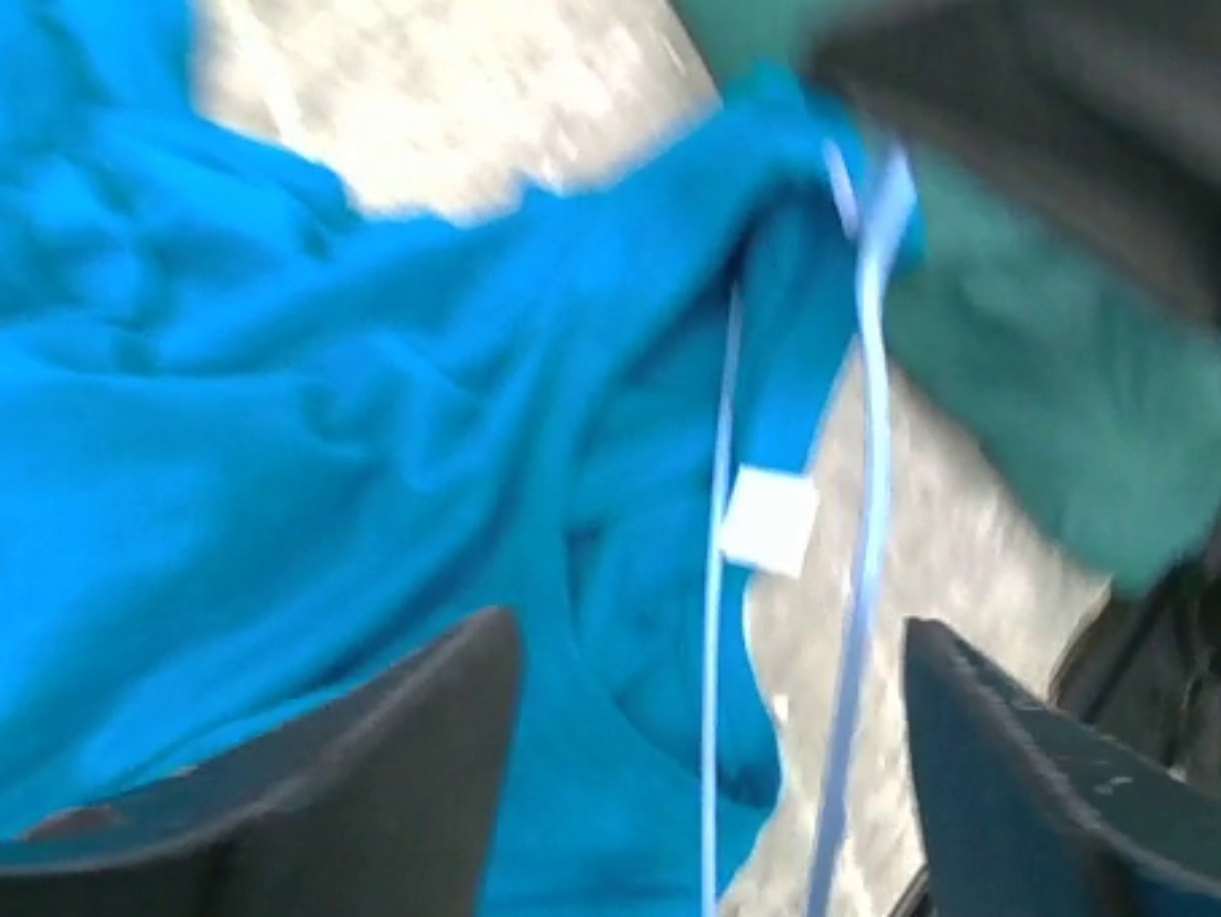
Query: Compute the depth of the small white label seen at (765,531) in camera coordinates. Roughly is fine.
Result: 33 cm
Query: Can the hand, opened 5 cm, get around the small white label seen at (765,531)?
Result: yes
